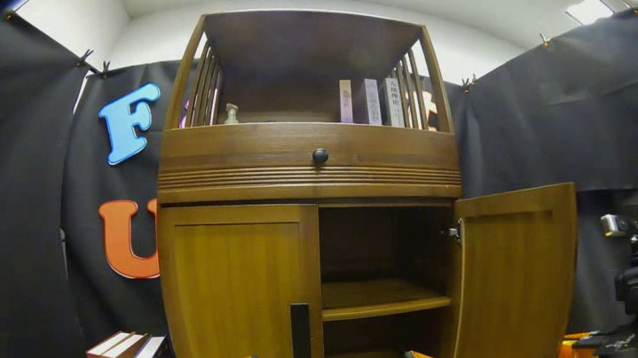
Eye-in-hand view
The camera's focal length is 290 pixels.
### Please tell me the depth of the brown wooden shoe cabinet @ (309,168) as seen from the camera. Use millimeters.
458 mm

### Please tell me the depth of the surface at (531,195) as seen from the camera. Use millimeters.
303 mm

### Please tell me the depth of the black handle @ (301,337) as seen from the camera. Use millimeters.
377 mm

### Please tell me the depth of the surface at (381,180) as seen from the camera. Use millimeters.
465 mm

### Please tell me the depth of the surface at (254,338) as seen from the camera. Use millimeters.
384 mm

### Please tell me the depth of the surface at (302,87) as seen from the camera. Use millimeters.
886 mm

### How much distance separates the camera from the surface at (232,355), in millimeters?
372 mm

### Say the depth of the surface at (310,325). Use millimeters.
388 mm

